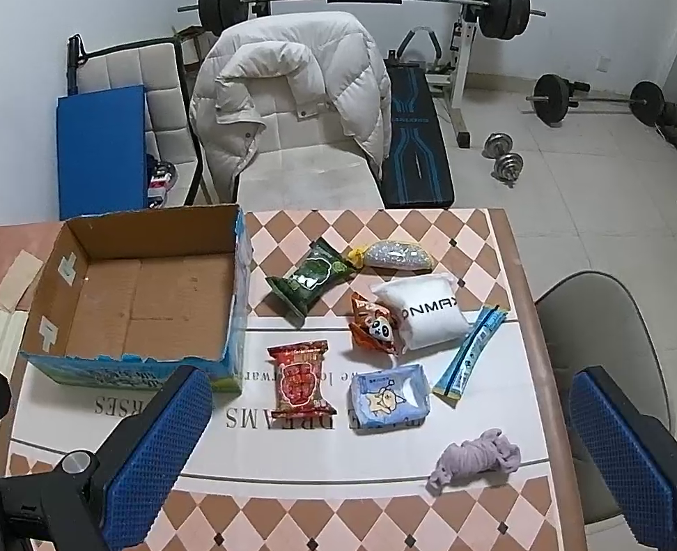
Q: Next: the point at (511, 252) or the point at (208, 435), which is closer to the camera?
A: The point at (208, 435)
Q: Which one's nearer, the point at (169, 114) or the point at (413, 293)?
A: The point at (413, 293)
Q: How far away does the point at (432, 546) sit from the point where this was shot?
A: About 18.0 inches
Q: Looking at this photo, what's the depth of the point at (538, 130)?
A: About 80.2 inches
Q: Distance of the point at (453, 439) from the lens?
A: About 21.3 inches
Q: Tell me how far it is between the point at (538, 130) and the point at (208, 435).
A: About 85.8 inches
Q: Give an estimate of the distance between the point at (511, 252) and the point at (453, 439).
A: About 13.7 inches
